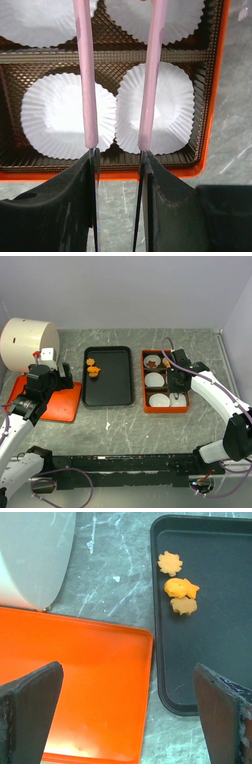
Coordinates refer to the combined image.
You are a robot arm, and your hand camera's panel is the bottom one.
If we only count the gripper's forward direction, how far is the orange lid at 19,648 from the fingertips, in mm? Digits only.

123

From the jaws, how far left or right is the orange lid at 19,648, in mm? Digits only. Use signs: + is right.

-172

